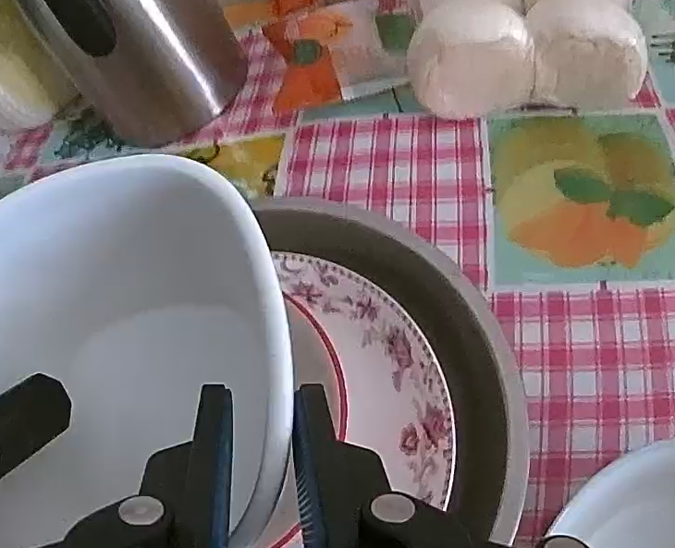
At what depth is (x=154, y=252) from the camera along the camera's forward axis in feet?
0.520

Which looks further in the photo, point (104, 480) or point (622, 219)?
point (622, 219)

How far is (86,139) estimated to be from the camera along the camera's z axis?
0.440 metres

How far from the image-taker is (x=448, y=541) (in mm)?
74

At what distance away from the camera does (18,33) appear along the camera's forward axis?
0.366m

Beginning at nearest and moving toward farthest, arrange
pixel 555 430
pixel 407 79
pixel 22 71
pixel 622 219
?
pixel 555 430
pixel 622 219
pixel 407 79
pixel 22 71

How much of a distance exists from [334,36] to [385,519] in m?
0.330

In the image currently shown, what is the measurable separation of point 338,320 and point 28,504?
15.2 centimetres

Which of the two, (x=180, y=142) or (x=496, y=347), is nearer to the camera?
(x=496, y=347)

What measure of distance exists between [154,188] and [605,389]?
21.7 cm

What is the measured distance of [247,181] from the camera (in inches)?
14.17

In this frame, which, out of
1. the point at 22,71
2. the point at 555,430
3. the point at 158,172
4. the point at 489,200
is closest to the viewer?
the point at 158,172

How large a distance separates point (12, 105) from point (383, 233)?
0.354 meters

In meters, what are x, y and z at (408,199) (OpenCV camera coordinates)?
(0.041, -0.042, 0.321)

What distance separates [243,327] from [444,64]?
0.211 m

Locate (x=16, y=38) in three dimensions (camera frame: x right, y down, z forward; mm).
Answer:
(-248, -188, 367)

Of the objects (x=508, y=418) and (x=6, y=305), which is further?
(x=508, y=418)

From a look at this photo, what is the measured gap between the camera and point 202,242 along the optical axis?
147 millimetres

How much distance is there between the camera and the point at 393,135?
1.134ft

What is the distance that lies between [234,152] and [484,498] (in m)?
0.280

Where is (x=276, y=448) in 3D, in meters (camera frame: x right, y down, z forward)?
(-0.011, 0.032, 0.101)

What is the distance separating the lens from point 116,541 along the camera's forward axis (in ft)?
0.225

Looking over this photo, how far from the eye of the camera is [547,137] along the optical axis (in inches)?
12.44
